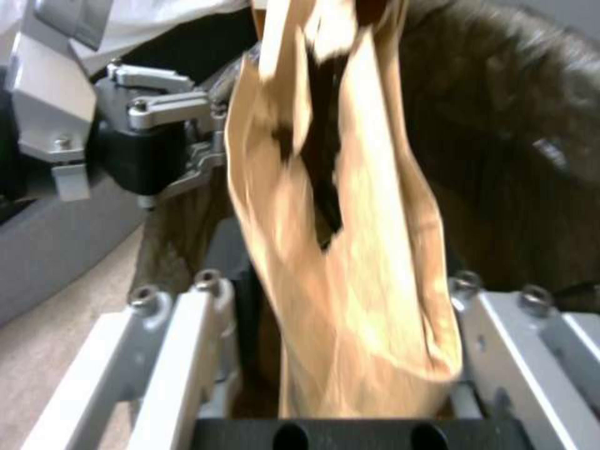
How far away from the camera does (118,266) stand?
0.817 meters

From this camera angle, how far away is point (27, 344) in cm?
72.7

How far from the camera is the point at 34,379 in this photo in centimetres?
67.3

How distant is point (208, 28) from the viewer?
84.3 cm

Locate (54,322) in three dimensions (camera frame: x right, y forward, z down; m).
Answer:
(-0.606, 0.752, 0.168)

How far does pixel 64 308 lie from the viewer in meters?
0.771

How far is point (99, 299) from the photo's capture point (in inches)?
30.22

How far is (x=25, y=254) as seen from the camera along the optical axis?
697mm

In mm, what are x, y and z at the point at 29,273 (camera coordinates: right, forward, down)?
(-637, 714, 73)

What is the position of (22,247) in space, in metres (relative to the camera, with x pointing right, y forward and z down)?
(-0.630, 0.689, 0.026)

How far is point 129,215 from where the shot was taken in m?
0.837

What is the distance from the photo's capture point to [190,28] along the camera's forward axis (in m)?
0.807
